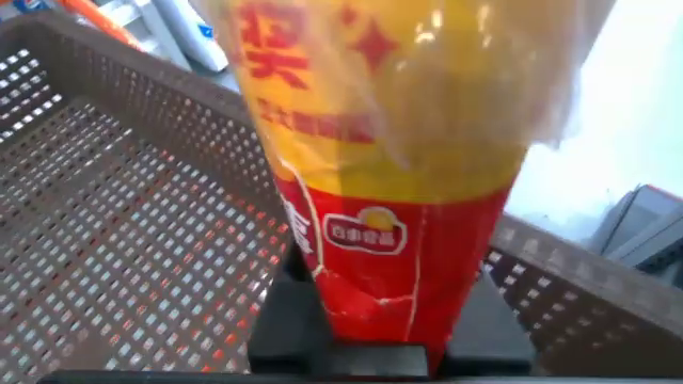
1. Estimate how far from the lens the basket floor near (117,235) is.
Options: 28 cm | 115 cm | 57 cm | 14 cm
28 cm
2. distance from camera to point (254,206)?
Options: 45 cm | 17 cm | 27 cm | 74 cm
27 cm
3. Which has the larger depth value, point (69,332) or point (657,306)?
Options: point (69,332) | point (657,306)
point (69,332)
